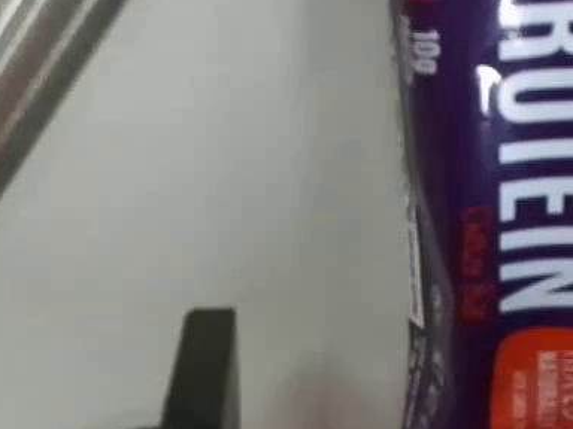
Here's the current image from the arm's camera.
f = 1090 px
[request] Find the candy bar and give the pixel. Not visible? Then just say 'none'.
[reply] (x=521, y=183)
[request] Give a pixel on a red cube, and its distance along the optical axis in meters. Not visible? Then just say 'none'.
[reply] none
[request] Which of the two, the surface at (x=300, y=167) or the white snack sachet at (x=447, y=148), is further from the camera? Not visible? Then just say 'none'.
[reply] none
